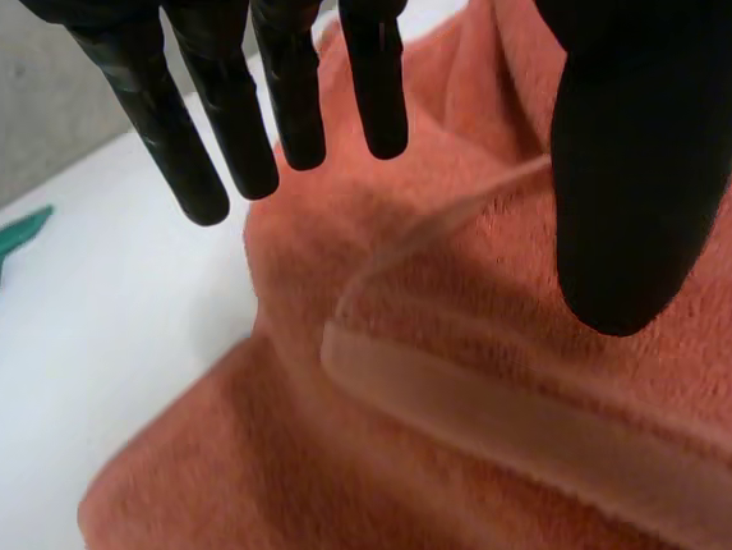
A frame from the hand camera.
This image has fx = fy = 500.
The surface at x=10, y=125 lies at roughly 0.53 m from the camera.
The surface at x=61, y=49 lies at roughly 0.52 m from the camera.
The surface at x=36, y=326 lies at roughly 0.30 m from the camera.
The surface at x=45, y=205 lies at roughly 0.49 m from the camera.
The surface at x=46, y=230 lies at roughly 0.42 m from the camera.
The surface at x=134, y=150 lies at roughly 0.51 m from the camera.
